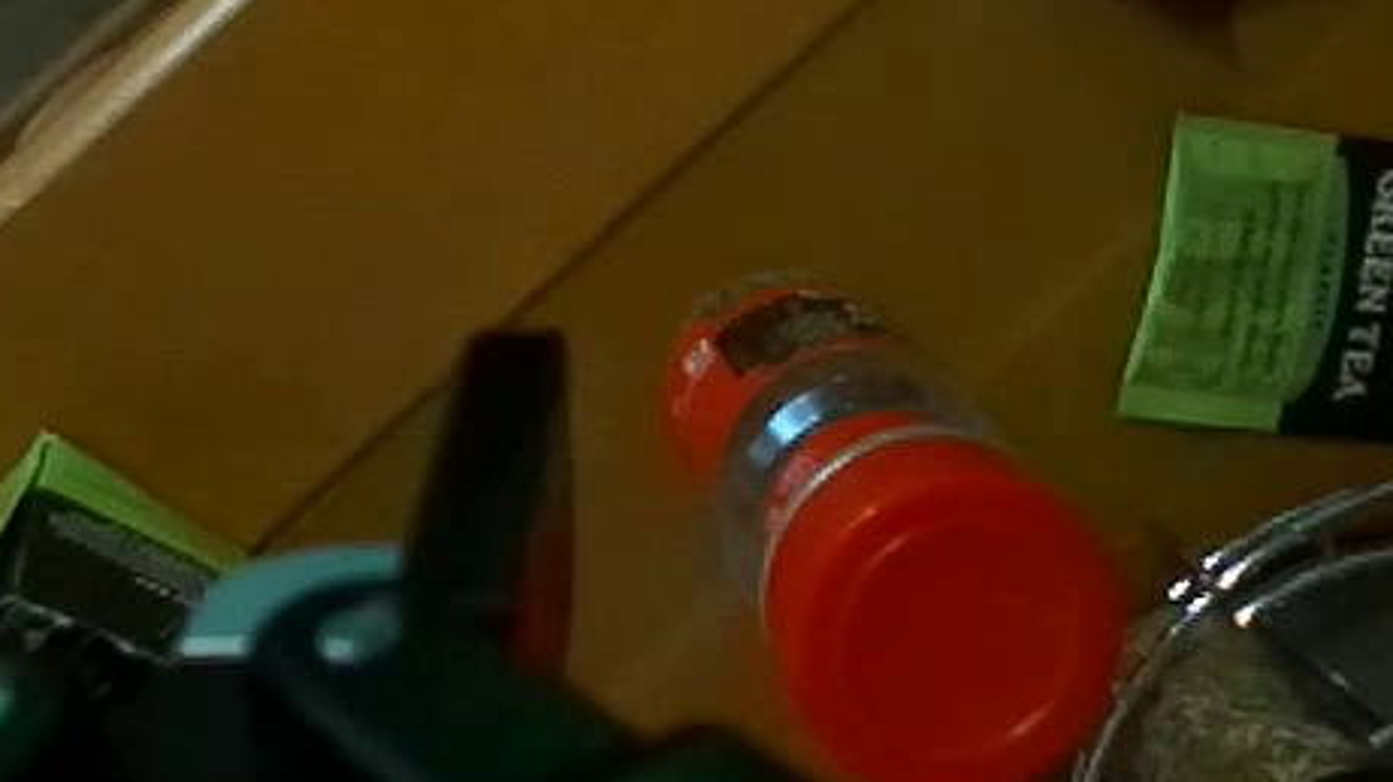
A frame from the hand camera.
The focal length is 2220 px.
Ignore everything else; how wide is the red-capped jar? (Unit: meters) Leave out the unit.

0.05

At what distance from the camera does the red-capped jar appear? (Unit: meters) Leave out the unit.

0.33

